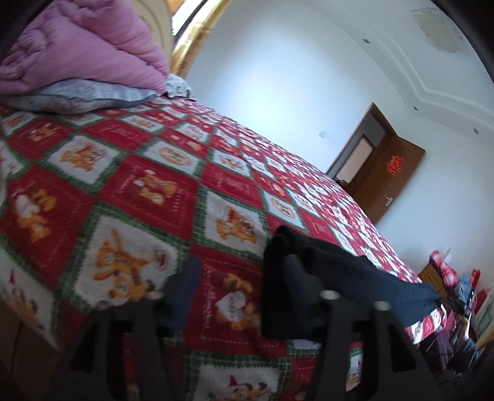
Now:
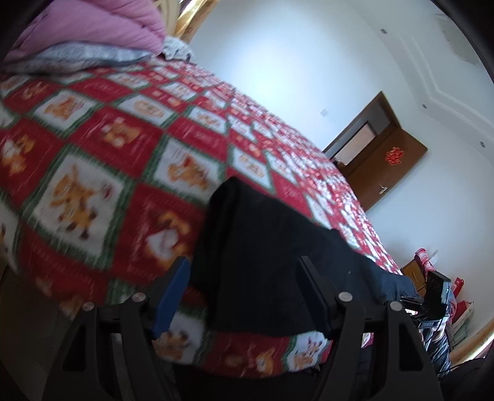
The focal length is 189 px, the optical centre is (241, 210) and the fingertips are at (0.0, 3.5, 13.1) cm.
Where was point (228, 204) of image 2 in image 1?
[283, 257]
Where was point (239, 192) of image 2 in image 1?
[294, 245]
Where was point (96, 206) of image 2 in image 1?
[152, 277]
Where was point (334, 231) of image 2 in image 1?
[363, 258]
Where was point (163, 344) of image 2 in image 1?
[244, 397]
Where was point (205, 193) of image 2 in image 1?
[256, 247]
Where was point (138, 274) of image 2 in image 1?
[214, 340]
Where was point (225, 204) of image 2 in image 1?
[282, 258]
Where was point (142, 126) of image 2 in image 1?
[176, 179]
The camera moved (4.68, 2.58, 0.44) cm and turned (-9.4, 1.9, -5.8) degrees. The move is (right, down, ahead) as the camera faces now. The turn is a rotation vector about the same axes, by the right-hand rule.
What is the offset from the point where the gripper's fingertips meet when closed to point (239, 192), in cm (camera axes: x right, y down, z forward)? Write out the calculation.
Same point in image 1: (294, 245)
Lens distortion: small
Without the rotation = (294, 245) rotated by (9.4, -1.9, 5.8) degrees = (284, 218)
Shift in x = 284 - 239 = 45 px
Pixels from centre = 284 - 241 = 43 px
Depth = (focal length × move right - pixels from centre × move ahead) / shift = (189 × 4.68 - 43 × 0.44) / 45 = (884.52 - 18.92) / 45 = 865.6 / 45 = 19.2 cm
Right of the camera = (x - centre x) × depth / focal length = (239 - 241) × 19.2 / 189 = -0.2 cm
Down from the camera = (y - centre y) × depth / focal length = (192 - 210) × 19.2 / 189 = -1.8 cm
Offset = (right, down, depth) - fingertips = (-0.2, -1.8, 19.2) - (0.0, 3.5, 13.1) = (-0.2, -5.3, 6.1) cm
Is that point where the fingertips would close? no
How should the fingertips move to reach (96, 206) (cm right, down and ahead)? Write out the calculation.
Same point in image 1: (152, 277)
Lens distortion: too large to triangulate
Depth by eye ≈ 12.3 cm
Right of the camera ≈ -12.1 cm
Down from the camera ≈ -0.3 cm
Offset = (right, down, depth) - fingertips = (-12.1, -0.3, 12.3) - (0.0, 3.5, 13.1) = (-12.1, -3.8, -0.8) cm
Is that point where the fingertips would close? no
